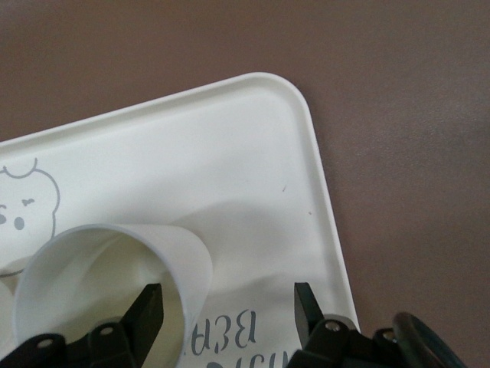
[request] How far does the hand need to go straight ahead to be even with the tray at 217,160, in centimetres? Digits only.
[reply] 4
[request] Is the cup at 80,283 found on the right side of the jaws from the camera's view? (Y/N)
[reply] N
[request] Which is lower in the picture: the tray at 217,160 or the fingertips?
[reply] the fingertips
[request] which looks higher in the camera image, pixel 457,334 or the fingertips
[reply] the fingertips
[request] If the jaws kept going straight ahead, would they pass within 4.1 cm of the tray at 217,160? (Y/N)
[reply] N
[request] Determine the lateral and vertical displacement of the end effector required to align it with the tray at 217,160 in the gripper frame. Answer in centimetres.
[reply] left: 1; up: 7
